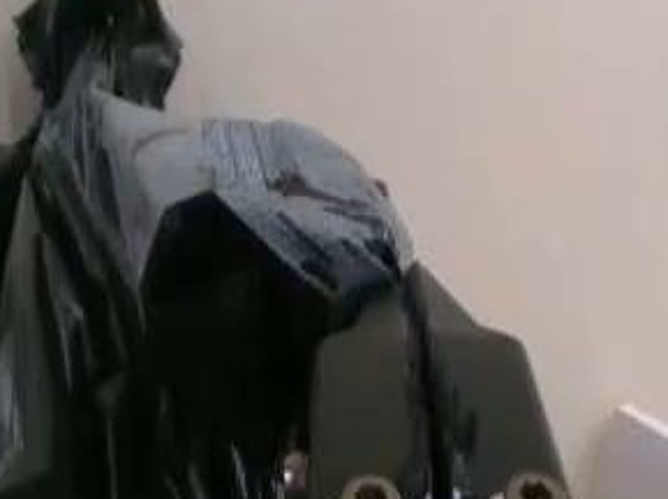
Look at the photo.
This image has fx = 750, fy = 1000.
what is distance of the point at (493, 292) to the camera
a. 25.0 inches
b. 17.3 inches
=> a. 25.0 inches
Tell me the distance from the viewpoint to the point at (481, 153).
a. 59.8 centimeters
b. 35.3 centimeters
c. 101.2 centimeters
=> a. 59.8 centimeters
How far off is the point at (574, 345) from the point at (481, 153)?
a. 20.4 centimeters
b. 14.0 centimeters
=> a. 20.4 centimeters
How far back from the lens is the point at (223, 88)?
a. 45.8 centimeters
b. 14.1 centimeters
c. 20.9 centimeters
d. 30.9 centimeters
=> a. 45.8 centimeters
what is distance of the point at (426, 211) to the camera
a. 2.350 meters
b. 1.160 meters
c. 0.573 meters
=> c. 0.573 meters
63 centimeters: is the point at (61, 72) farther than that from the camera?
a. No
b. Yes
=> a. No
